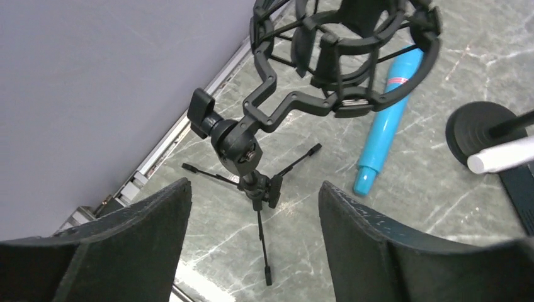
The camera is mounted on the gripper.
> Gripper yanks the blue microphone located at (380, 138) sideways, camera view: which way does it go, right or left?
left
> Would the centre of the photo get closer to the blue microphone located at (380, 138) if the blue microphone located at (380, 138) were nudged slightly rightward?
no
